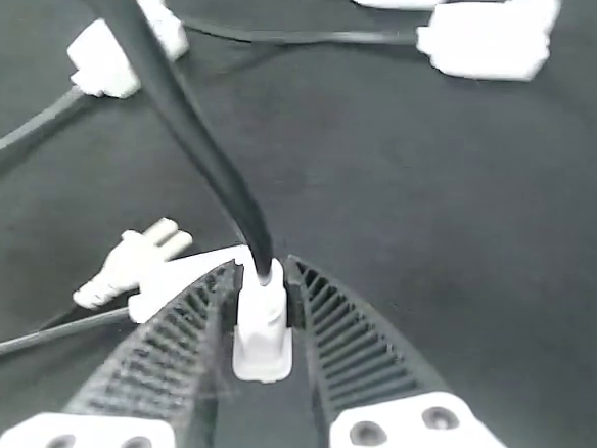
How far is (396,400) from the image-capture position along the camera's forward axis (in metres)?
0.085

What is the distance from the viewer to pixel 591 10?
0.814ft

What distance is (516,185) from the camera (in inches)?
8.58

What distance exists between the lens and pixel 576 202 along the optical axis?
0.215m

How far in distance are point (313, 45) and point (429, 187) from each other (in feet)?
0.322

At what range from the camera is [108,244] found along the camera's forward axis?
21.3cm

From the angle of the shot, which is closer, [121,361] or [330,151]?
[121,361]

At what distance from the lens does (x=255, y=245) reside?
0.352 feet

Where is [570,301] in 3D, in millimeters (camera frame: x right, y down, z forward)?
(116, 33, 201)

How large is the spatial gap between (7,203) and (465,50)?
23.3 centimetres

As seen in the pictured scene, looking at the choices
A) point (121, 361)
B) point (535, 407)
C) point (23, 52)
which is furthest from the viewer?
point (23, 52)

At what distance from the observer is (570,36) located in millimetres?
243

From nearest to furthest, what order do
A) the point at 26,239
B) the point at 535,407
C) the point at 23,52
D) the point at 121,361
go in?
the point at 121,361, the point at 535,407, the point at 26,239, the point at 23,52

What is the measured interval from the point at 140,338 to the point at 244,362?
0.116ft

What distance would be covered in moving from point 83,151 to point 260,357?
0.159m

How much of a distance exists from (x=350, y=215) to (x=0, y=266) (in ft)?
0.529

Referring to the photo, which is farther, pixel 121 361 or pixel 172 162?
pixel 172 162

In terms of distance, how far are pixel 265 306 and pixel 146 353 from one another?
0.110ft

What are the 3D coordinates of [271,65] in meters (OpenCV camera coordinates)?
(-0.014, -0.083, 0.241)

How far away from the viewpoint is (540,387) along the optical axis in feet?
0.626

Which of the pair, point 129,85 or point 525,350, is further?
point 129,85

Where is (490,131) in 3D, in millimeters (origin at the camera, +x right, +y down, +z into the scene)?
(93, -45, 227)

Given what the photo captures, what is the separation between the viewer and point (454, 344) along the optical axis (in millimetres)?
197
